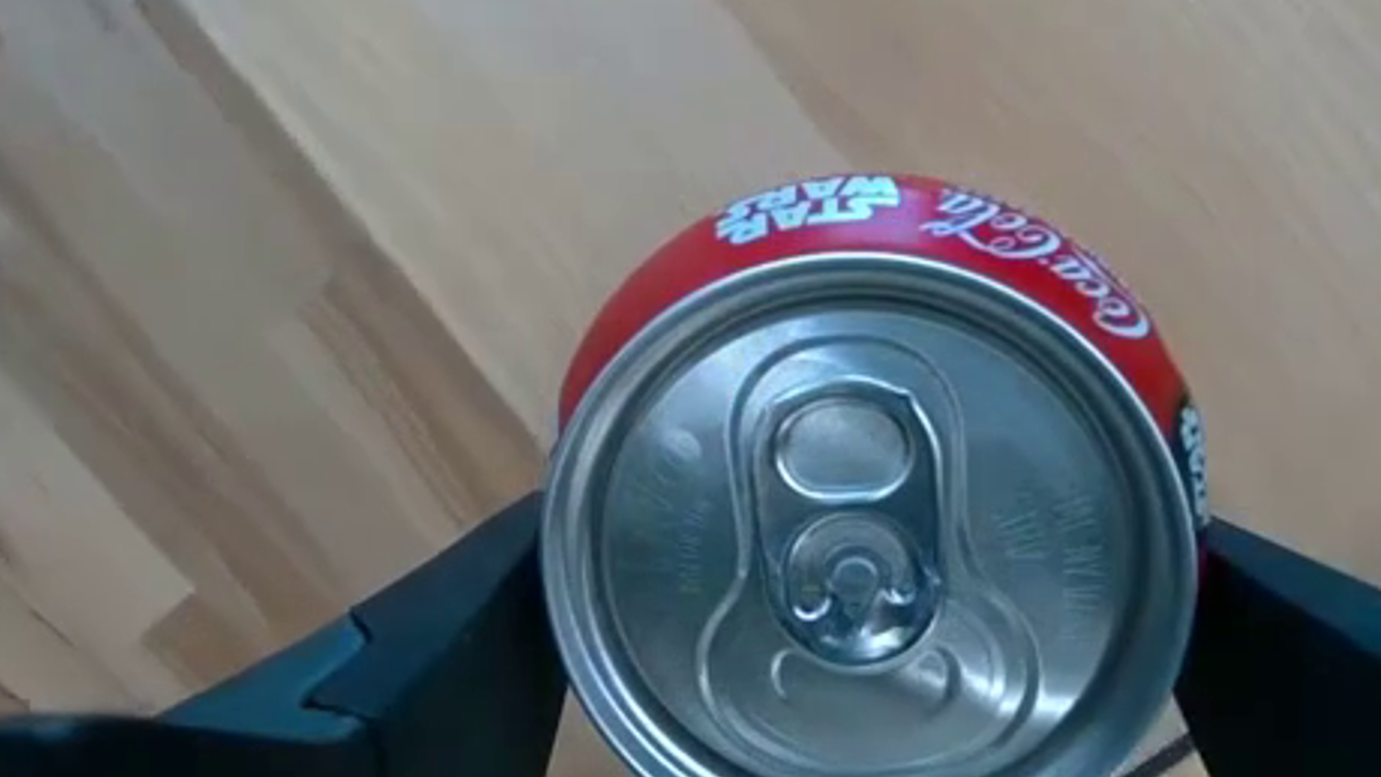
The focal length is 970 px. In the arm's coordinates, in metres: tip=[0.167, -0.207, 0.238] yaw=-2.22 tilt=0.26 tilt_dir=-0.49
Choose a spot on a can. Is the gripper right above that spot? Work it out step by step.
Can: pixel (878, 508)
Spot straight below the gripper: (888, 538)
Gap right in the picture ≈ -0.003 m
Gap up in the picture ≈ 0.010 m
Picture right, in the arm's axes = (cos(yaw), sin(yaw)) = (cos(-2.22), sin(-2.22)) = (-0.605, -0.797)
Picture up, in the arm's axes = (-sin(yaw), cos(yaw)) = (0.797, -0.605)
Move = gap right × picture right + gap up × picture up = -0.003 × (-0.605, -0.797) + 0.010 × (0.797, -0.605) = (0.010, -0.004) m
Target = tip + move = (0.167, -0.207) + (0.010, -0.004) = (0.177, -0.211) m
Length of the move = √(0.010² + (-0.004)²) = 0.011 m
Lined up (within 0.02 m)? 0.011 < 0.02, so yes
